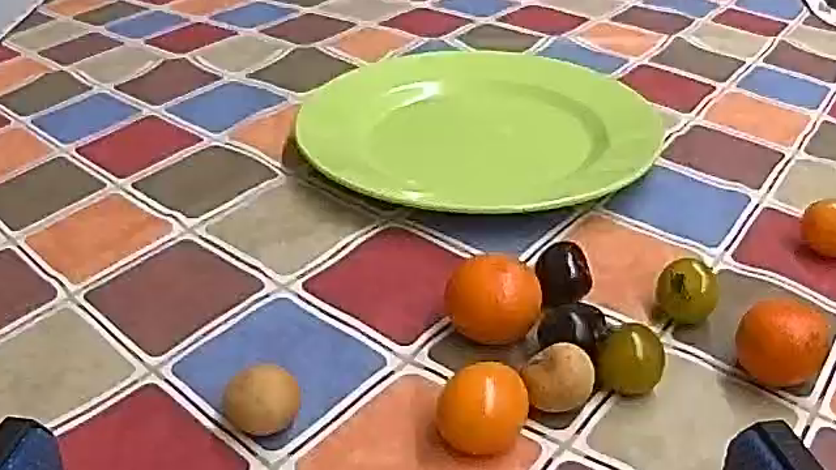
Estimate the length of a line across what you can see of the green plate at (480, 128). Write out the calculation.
Real span ≈ 22.0 cm
Edges: (293, 122), (664, 141)
Apparent span = √((664 − 293)² + (141 − 122)²) = 371 px
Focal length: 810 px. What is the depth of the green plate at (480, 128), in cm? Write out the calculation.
Depth = focal length × real span / apparent span = 810 × 22.0 / 371 = 48.0 cm
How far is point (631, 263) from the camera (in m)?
0.380
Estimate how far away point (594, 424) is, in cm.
28.9
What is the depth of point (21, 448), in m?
0.094
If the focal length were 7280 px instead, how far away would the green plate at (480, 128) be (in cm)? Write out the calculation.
Depth = focal length × real span / apparent span = 7280 × 22.0 / 371 = 431.7 cm
